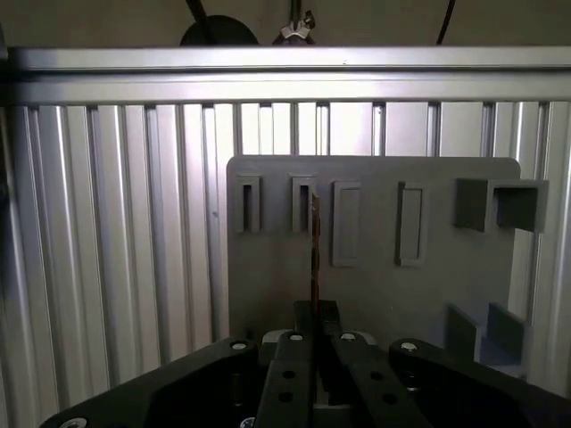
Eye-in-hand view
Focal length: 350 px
Relative to the camera, is point (121, 49) nearer than point (387, 388)? (yes/no)

no

Find the distance between point (475, 354) and the camera.

Point (475, 354) is at a depth of 22.3 centimeters.

Say how much deeper point (251, 50) sits than point (548, 407).

Along the optical axis, point (251, 50) is offset behind point (548, 407) by 16.1 centimeters.

I'd like the distance from the camera to point (336, 106).

Looking through the camera, point (336, 106) is about 24.4 centimeters away.

Let me check the distance from point (86, 176) to point (548, 407).

Going straight from point (86, 176) to point (548, 407) covers 27.1 centimeters.

